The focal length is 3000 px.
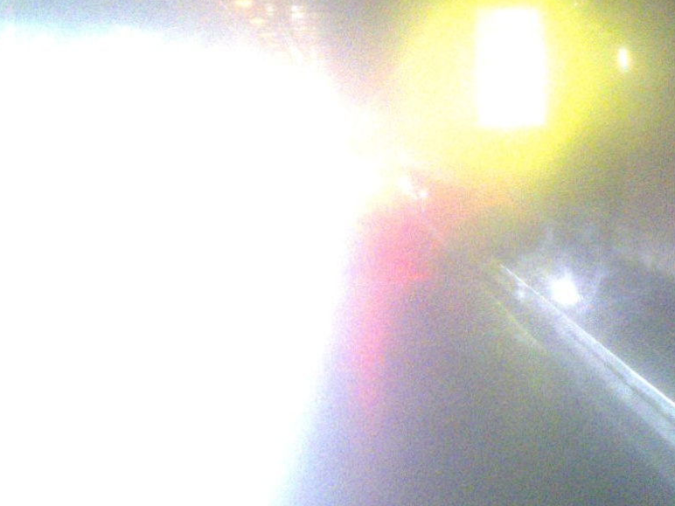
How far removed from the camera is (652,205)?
242 ft

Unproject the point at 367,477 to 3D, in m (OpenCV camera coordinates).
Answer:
(0.76, 5.51, 74.14)

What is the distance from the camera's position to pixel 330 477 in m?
74.1

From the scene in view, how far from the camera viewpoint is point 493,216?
74.3m

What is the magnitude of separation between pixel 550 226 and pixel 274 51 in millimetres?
8085

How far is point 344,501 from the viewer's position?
74.1 m

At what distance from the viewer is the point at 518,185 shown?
7421 cm

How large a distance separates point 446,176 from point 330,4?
201 inches

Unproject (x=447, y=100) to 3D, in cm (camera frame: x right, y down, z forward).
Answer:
(271, -376, 7419)

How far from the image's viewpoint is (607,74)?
243 feet

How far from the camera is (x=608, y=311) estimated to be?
74.0 m

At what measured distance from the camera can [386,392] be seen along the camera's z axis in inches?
2919

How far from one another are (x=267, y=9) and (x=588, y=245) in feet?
32.3

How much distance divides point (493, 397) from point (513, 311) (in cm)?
217

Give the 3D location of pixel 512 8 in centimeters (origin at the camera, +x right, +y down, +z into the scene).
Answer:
(435, -601, 7399)

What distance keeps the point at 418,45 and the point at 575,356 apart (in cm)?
857

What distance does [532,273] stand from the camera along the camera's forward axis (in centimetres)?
7420

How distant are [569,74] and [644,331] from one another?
21.6ft
